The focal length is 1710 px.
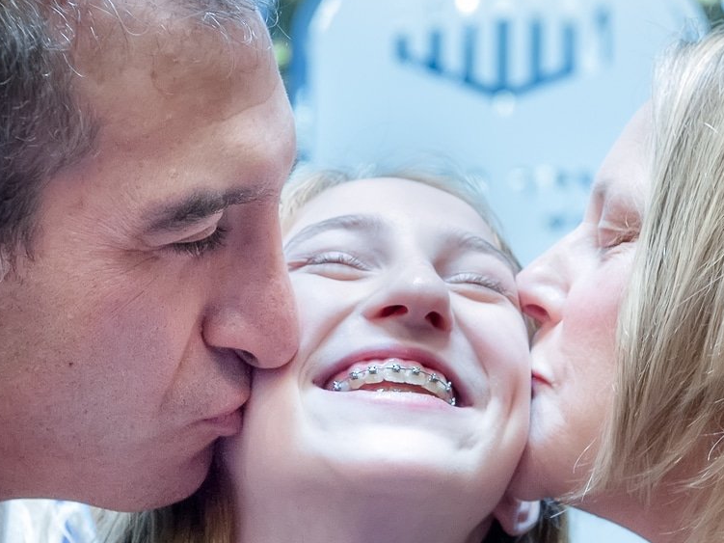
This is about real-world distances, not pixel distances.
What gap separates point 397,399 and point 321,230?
0.25 m

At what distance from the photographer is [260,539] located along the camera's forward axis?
5.23 ft

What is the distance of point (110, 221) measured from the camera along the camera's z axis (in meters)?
1.47

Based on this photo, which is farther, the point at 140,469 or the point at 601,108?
the point at 601,108

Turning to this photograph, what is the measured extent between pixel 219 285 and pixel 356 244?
7.3 inches

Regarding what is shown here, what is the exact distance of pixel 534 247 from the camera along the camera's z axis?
290 cm

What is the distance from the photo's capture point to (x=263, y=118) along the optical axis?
152 cm

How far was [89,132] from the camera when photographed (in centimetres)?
147

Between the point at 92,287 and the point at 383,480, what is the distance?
30 centimetres

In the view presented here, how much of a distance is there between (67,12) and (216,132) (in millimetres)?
159

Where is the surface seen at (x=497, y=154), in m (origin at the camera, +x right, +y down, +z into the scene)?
(0.23, -0.20, 2.92)

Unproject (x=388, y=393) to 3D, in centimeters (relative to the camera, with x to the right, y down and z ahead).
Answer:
(2, 11, 152)

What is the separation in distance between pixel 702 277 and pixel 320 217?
42cm

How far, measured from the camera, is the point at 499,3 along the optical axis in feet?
9.70

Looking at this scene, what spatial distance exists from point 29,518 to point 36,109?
61 centimetres

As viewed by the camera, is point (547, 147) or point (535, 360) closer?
point (535, 360)

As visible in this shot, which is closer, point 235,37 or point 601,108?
point 235,37

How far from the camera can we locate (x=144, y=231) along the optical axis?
148cm

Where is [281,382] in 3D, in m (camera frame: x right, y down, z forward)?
(-0.07, 0.10, 1.57)

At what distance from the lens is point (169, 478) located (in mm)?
1587

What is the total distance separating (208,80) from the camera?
1484mm
